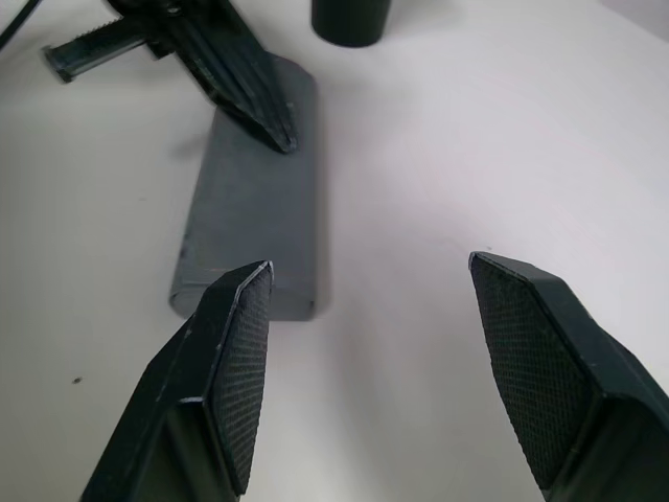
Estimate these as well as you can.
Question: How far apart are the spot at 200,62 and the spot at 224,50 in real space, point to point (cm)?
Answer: 1.2

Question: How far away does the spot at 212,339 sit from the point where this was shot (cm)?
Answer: 6.6

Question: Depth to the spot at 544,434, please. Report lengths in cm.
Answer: 6.8

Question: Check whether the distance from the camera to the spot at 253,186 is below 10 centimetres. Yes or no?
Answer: no

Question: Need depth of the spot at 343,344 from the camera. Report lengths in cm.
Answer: 17.5

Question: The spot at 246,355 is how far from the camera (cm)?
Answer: 7.4

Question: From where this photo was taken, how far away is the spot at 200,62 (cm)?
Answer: 17.8

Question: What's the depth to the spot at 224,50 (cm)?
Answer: 18.1

